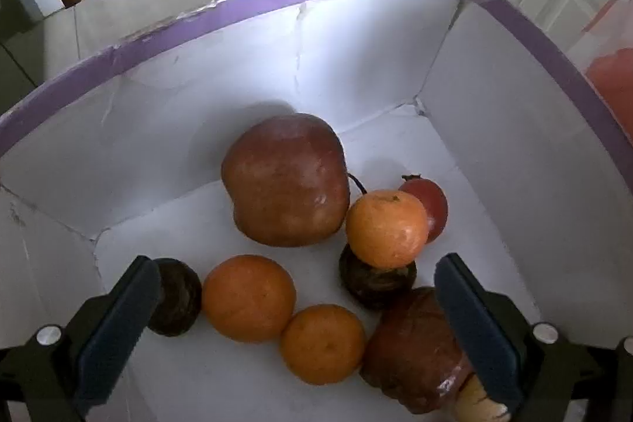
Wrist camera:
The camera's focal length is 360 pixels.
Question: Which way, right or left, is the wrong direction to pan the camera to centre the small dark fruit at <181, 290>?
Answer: right

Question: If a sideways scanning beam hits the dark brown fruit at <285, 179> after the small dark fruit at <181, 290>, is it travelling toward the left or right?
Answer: right

